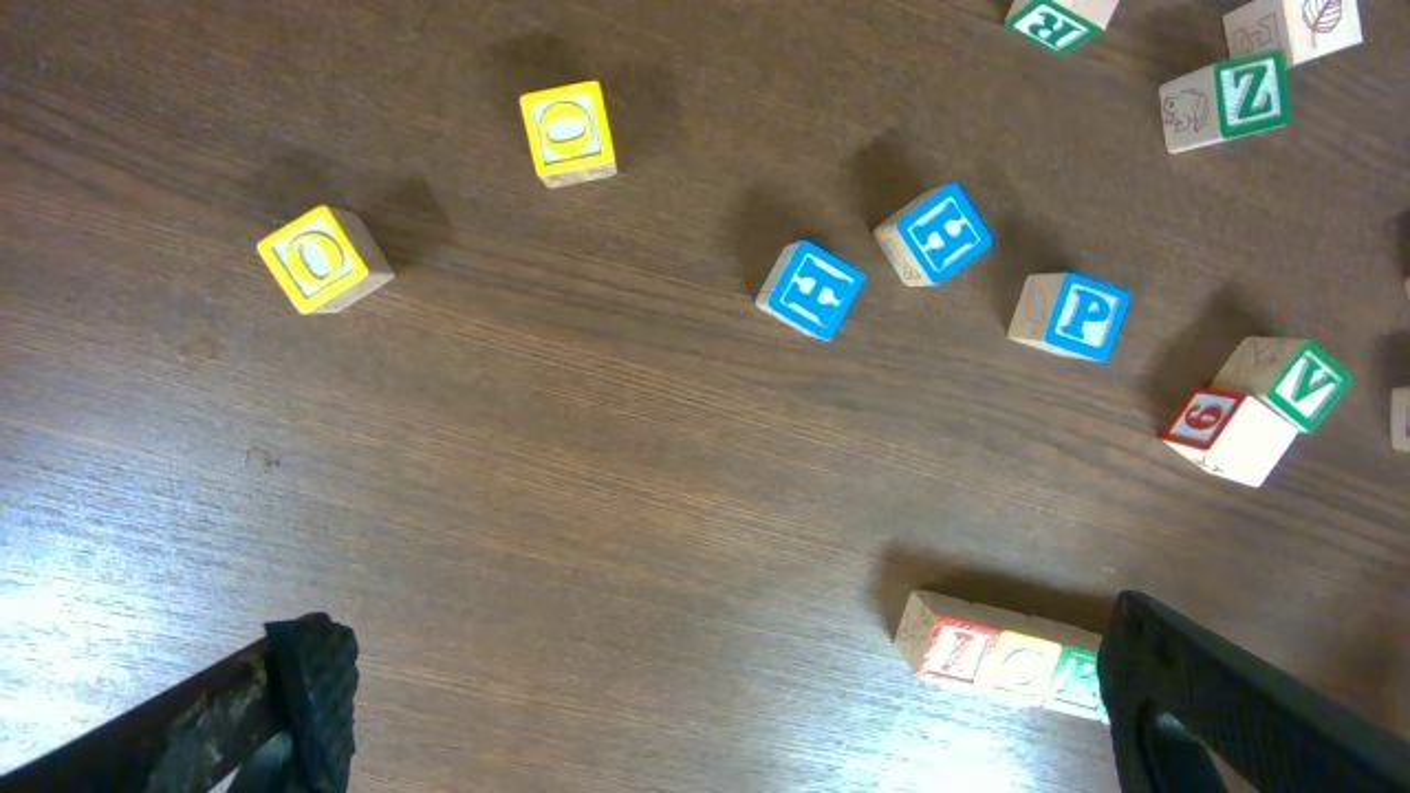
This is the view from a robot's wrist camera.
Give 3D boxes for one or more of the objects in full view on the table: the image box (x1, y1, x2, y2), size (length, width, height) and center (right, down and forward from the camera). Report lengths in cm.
yellow letter block: [520, 82, 617, 187], [3.2, 3.0, 3.1], [-5.2, -10.0, 28.0] cm
wooden alphabet block: [872, 183, 994, 286], [3.4, 3.3, 3.1], [9.2, -6.6, 29.7] cm
wooden alphabet block: [1159, 51, 1291, 154], [3.6, 3.0, 3.1], [21.6, -12.2, 30.0] cm
wooden alphabet block: [1009, 273, 1130, 363], [3.4, 3.2, 3.1], [15.3, -3.4, 30.6] cm
wooden alphabet block: [1212, 337, 1353, 432], [3.4, 3.2, 3.1], [25.6, -0.7, 31.8] cm
wooden alphabet block: [1163, 388, 1298, 487], [3.5, 3.3, 3.1], [23.2, 1.9, 32.0] cm

